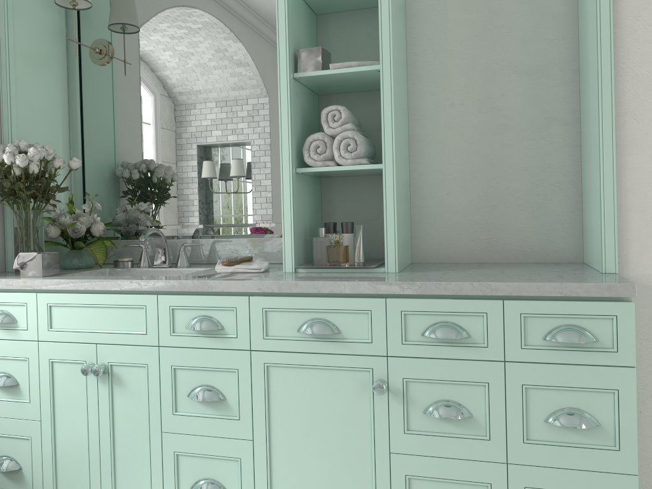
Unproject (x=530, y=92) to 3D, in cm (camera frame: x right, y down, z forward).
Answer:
(93, -58, 257)

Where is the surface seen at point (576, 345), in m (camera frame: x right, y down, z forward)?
(0.83, 0.41, 1.87)

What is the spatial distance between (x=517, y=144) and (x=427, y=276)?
85 cm

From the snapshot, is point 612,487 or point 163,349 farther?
point 163,349

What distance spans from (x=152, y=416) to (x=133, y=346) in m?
0.30

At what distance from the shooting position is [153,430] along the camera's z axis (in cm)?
231

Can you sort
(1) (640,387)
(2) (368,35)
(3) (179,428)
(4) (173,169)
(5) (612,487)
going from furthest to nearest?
1. (4) (173,169)
2. (2) (368,35)
3. (3) (179,428)
4. (1) (640,387)
5. (5) (612,487)

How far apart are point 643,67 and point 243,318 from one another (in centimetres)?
176

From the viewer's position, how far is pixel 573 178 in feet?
8.29

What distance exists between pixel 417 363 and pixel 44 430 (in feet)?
5.46

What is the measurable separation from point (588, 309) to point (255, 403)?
4.12ft

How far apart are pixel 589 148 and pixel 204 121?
1.88m

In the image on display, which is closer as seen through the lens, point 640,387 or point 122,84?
point 640,387

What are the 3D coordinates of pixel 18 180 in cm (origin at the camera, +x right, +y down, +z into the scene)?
(-149, -20, 274)

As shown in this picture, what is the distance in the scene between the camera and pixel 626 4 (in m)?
2.08

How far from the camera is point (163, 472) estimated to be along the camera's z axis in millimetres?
2304

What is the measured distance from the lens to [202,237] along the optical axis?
3021 millimetres

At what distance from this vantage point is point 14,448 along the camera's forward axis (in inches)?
99.1

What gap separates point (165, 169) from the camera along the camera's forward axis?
309 centimetres

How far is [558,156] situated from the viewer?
8.34 ft

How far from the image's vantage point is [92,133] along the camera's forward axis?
3.21 metres

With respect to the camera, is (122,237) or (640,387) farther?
(122,237)

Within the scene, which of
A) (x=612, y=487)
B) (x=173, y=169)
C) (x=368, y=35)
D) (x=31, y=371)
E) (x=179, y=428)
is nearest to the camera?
(x=612, y=487)
